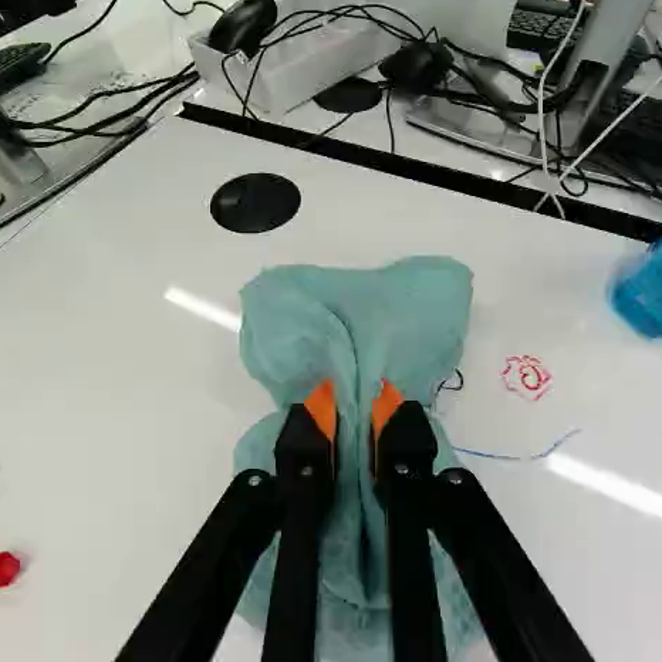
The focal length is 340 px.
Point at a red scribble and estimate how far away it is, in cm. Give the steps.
Location: (529, 377)
Edge pixels: (505, 365), (548, 386)
Apparent size = √((548 - 505)² + (386 - 365)²) = 48 px
Actual size ≈ 3.3 cm
Distance from the camera = focal length · actual size / apparent size = 340 · 3.3 / 48 = 23.4 cm
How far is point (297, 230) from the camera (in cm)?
32.1
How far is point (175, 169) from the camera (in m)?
0.368
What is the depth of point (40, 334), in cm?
26.5
